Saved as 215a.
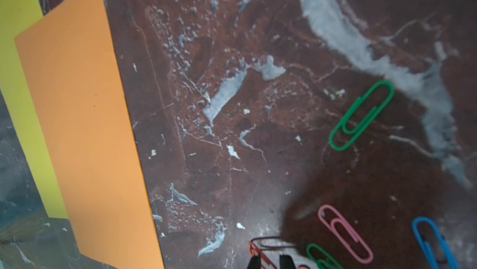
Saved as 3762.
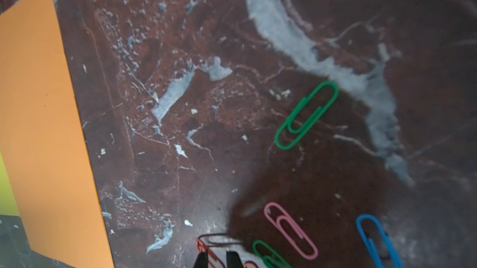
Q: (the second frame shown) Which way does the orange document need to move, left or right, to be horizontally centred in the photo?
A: right
